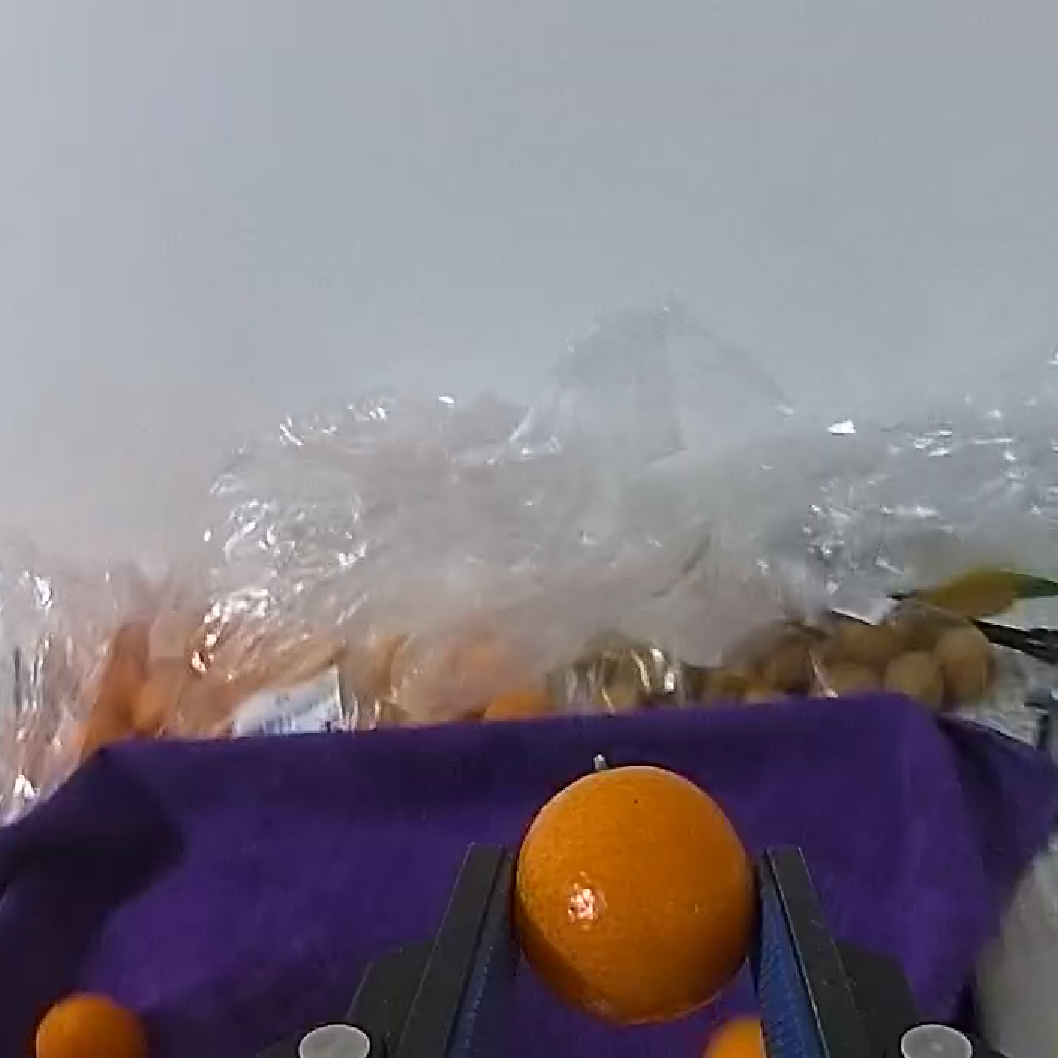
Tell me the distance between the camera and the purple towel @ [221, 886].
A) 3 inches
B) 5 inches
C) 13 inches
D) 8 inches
C
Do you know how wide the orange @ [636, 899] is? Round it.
1 inch
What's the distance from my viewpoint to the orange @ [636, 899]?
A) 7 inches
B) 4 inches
B
